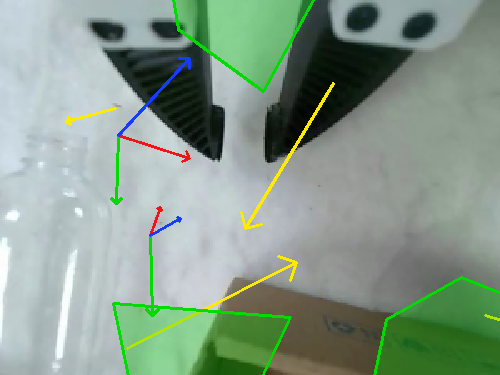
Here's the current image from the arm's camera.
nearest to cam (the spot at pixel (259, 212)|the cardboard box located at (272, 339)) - the cardboard box located at (272, 339)
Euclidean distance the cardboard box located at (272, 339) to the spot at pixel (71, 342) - 140 millimetres
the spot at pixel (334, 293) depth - 180 millimetres
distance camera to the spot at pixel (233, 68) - 174 millimetres
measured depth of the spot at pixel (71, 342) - 197 millimetres
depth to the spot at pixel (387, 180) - 173 millimetres
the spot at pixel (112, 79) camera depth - 181 millimetres
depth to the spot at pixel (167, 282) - 189 millimetres
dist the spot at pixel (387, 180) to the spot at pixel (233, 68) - 93 millimetres
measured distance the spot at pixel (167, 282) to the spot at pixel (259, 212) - 63 millimetres
